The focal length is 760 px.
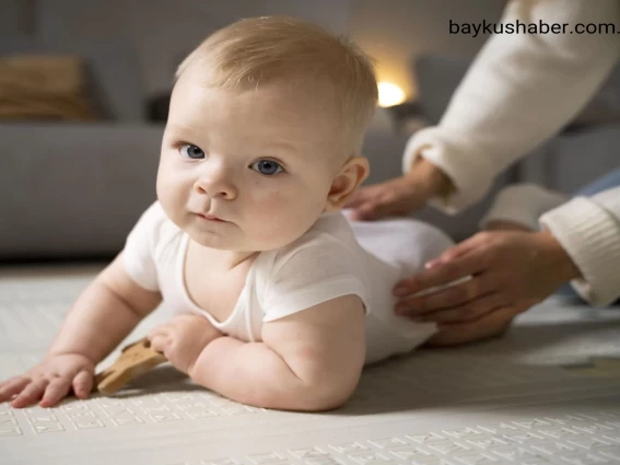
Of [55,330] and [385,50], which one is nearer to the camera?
[55,330]

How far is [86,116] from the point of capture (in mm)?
2095

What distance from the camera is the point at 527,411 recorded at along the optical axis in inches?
24.2

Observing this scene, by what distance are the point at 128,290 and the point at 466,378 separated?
34cm

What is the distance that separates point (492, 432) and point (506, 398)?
102mm

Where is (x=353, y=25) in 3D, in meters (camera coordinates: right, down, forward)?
(0.19, -0.89, 3.27)

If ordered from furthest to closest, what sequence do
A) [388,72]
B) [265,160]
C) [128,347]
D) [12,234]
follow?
[388,72]
[12,234]
[128,347]
[265,160]

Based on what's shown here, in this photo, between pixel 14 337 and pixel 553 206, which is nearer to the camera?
pixel 14 337

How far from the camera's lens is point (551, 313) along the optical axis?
107cm

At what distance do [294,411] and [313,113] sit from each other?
0.24 m

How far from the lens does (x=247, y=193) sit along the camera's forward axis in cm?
58

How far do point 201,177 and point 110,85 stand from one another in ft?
5.95

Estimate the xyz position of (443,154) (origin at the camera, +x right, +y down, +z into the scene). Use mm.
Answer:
(177, -103, 1007)

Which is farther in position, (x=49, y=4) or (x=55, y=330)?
(x=49, y=4)

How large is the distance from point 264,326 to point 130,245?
0.62 feet

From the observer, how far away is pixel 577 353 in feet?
2.73

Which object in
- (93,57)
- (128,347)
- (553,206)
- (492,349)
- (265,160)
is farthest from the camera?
(93,57)

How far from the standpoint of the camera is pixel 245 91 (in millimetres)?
576

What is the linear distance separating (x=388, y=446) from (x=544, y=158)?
1.65 meters

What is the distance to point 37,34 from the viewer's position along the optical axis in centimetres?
271

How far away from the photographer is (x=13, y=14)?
8.74ft

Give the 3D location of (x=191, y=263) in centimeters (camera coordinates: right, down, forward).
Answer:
(-11, 3, 70)

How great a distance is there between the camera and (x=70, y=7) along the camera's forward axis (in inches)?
108
